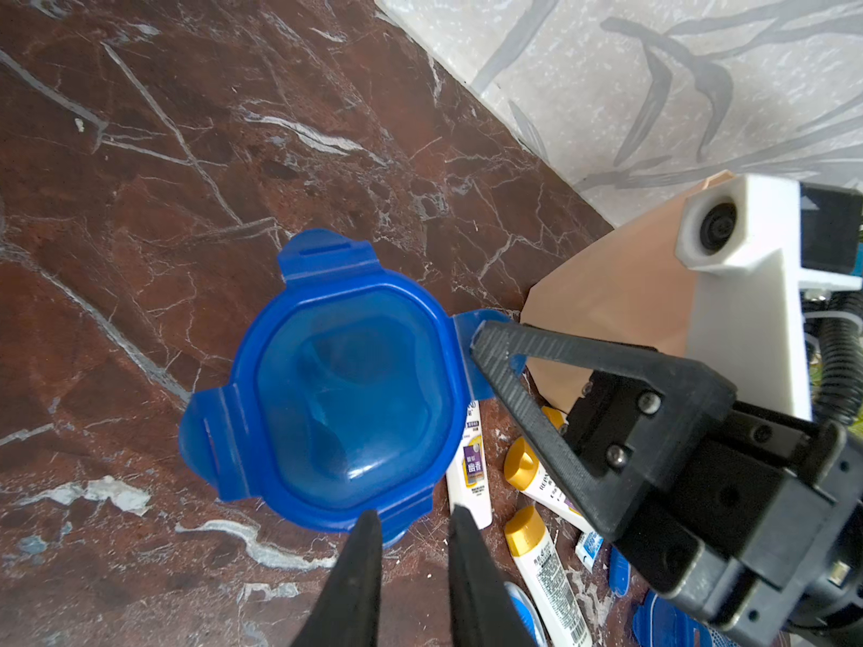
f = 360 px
Operator: Determine the left-right offset of the blue clip lid seen at (328, 432) from the fingertips. Report lengths in cm.
Robot: Laterally, the blue clip lid seen at (328, 432) lies away from the gripper tips by 3.1 centimetres to the left.
Operator: How far ahead of your fingertips is the blue clip lid seen at (328, 432), counting only the way the gripper faces (cm)?
Robot: Moving straight along its axis, the tool tip reaches the level of the blue clip lid seen at (328, 432) after 3.8 centimetres.
